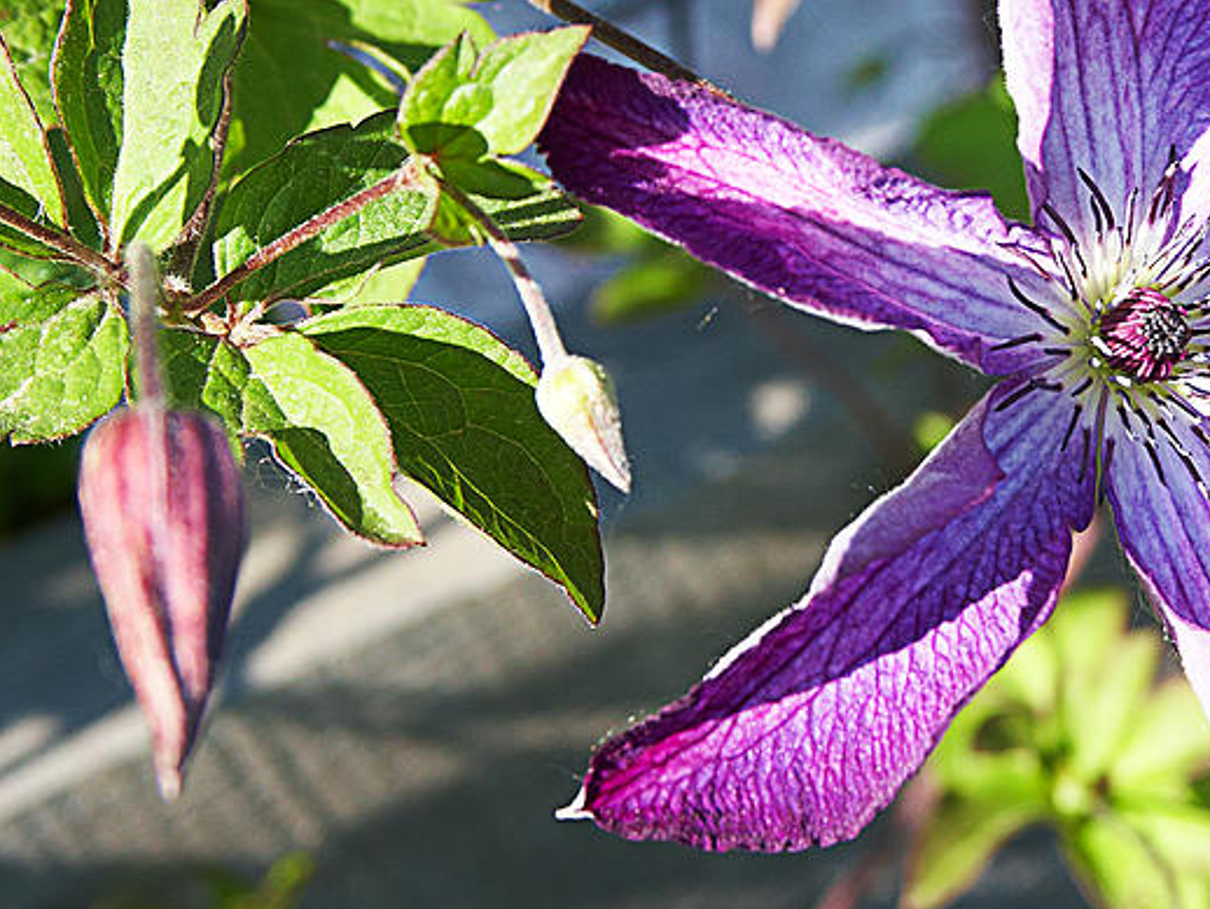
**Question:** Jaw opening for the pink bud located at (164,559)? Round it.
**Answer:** 0.01 m.

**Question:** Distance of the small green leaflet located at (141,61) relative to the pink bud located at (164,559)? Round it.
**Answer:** 0.03 m.

